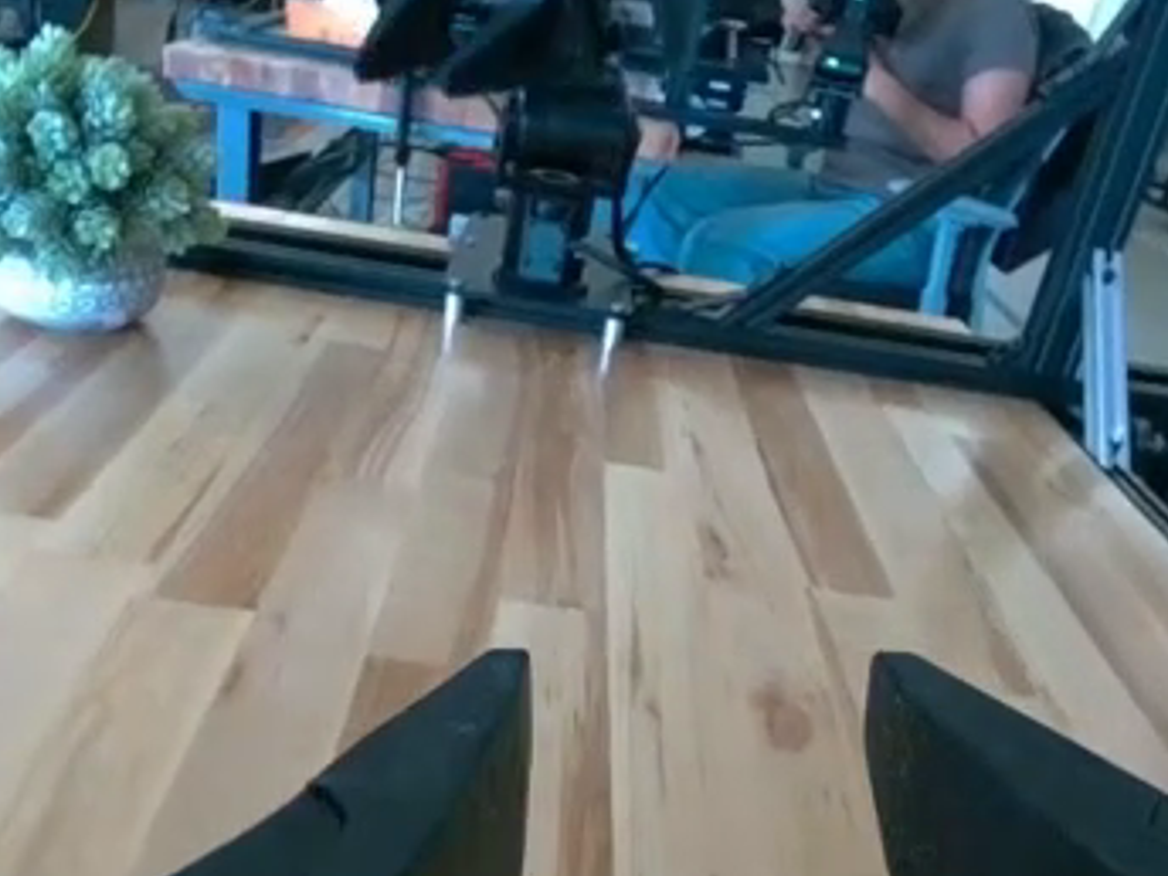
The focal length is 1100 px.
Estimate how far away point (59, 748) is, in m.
0.333
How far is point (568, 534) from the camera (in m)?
0.505
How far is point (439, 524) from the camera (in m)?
0.494
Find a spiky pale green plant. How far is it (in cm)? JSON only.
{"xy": [62, 185], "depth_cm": 53.4}
